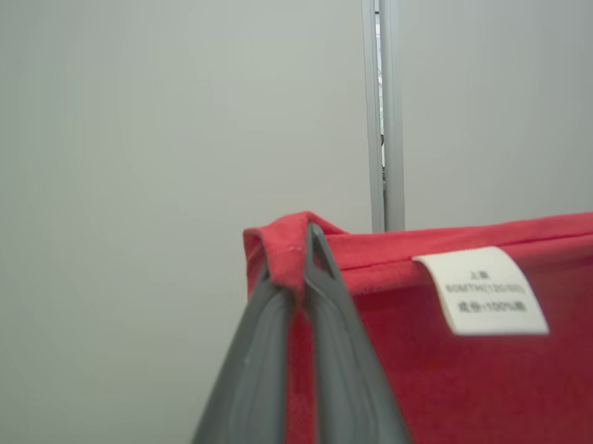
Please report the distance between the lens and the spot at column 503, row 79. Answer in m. It's about 0.574 meters away.
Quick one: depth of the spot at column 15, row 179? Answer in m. About 0.541 meters from the camera.
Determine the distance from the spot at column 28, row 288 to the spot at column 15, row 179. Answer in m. Around 0.206 meters, point to point.
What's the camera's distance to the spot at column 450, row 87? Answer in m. The spot at column 450, row 87 sits about 0.571 meters away.
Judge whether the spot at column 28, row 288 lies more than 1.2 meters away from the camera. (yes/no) No
